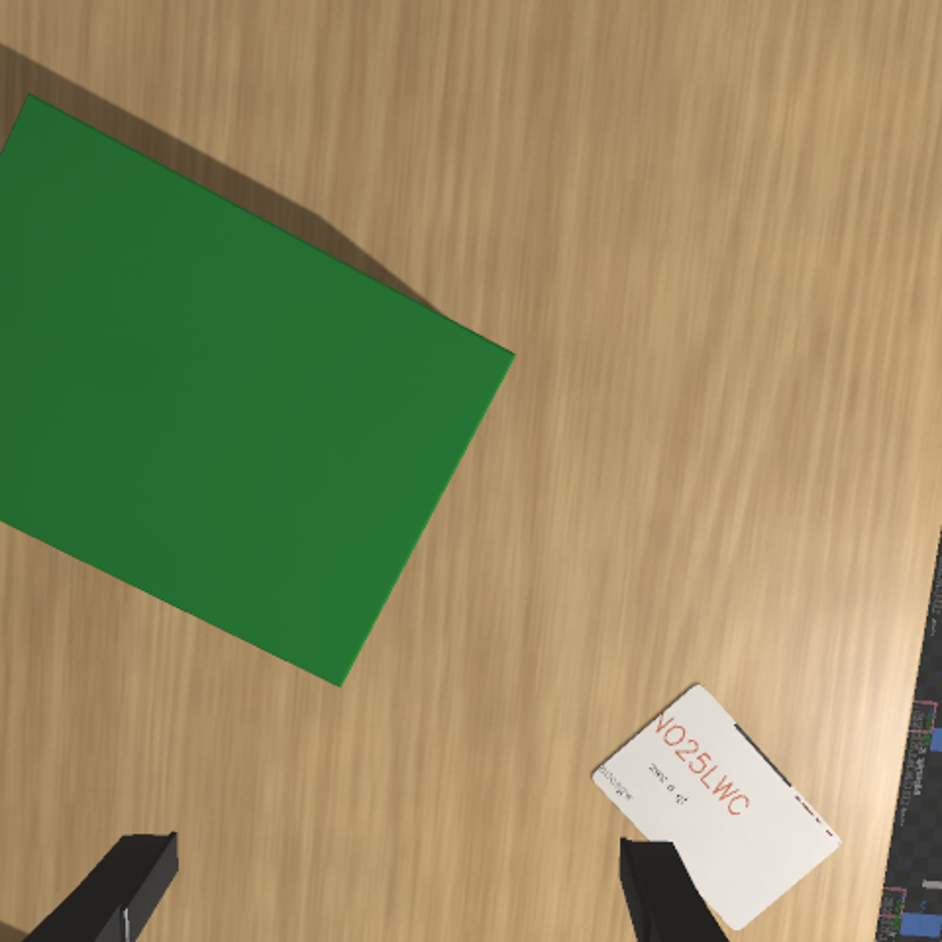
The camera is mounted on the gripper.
Query: In this wrist-cam shot, is the box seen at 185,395 on the left or the right side of the fingers?
Result: left
Query: need to line up on point 674,112, how much each way
In millimeters, please. Digits only. Use signs: + is left and down.
Result: (-78, -153)
Query: what in-plane offset gets the end effector aligned with point 852,281 in the wrist cam view
In millimeters, please. Digits only. Positive means left and down.
Result: (-143, -97)
Query: In the picture from the camera on the wrist, what's the up/down difference between the box and the gripper's direction line, in millimeters? Digits only. Count down as positive.
Result: -59
Query: Is the card positioned to the left or right of the gripper in this frame?
Result: right
Query: how far ahead of the gripper tips is the card along its axis
In millimeters, please. Digits only.
Result: 173
